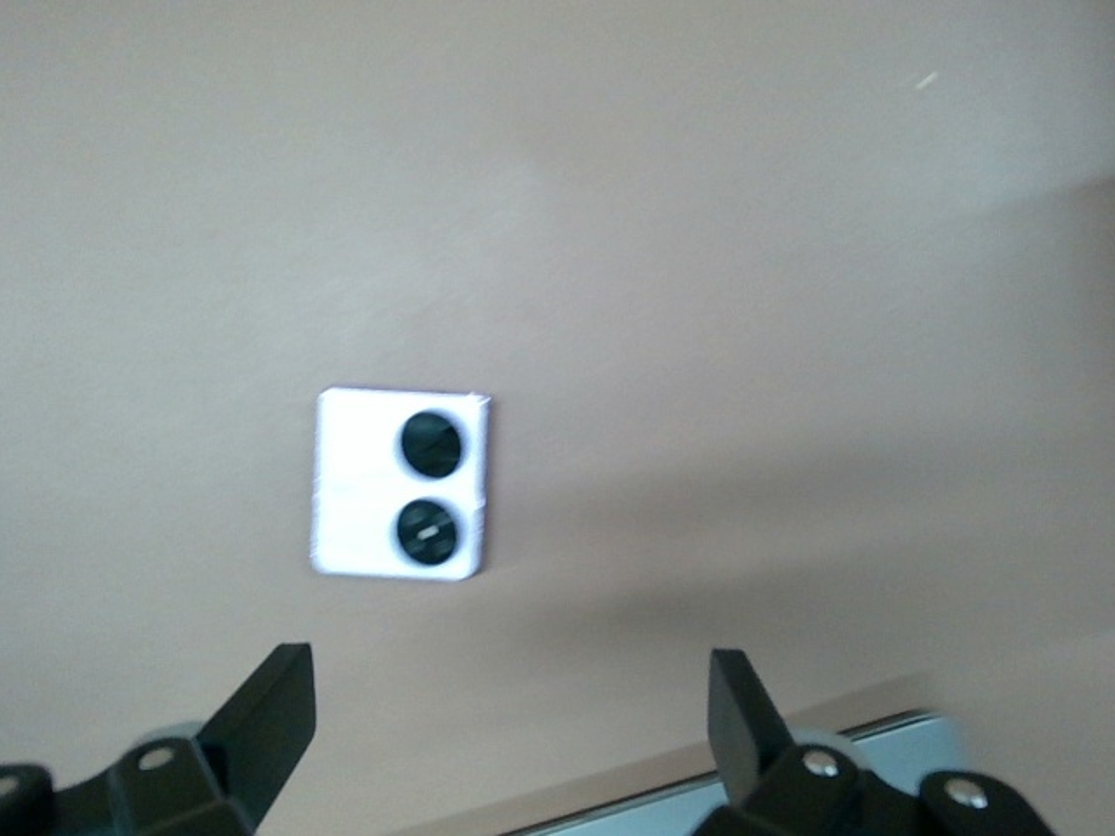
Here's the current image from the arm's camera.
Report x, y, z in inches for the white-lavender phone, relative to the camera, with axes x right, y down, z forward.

(-2.9, 1.1, 12.2)

